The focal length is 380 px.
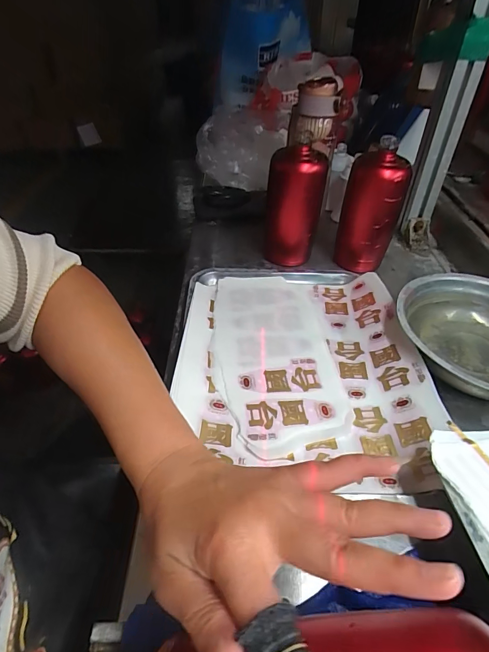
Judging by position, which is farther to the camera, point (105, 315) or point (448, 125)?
point (448, 125)

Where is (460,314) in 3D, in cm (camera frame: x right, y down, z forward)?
(28.2, -1.5, 49.0)

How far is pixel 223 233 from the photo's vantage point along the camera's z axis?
0.693 metres

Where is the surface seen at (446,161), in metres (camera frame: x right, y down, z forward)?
(0.320, -0.259, 0.593)

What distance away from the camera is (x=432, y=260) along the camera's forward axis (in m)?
0.639

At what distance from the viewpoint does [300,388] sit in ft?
1.350

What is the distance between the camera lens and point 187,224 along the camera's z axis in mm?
2214

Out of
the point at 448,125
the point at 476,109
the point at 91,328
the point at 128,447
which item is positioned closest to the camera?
the point at 128,447

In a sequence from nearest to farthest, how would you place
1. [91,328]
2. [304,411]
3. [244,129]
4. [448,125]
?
[91,328] → [304,411] → [448,125] → [244,129]

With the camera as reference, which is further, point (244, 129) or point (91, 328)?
point (244, 129)

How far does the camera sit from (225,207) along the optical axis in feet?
2.495

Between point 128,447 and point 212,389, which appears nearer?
point 128,447

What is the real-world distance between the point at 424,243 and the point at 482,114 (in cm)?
90.2

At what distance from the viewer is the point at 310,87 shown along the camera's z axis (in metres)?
0.565

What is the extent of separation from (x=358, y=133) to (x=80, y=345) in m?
0.936

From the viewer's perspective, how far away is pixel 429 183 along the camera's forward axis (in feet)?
2.049

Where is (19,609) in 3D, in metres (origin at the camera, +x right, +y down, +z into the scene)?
(-0.149, 0.188, 0.248)

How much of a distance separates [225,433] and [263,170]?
66.8 cm

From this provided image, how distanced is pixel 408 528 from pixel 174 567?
0.118m

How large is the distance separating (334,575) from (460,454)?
0.176 meters

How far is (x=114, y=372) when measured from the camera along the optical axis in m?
0.283

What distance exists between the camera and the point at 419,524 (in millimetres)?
185

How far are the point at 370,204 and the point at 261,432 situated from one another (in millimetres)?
345
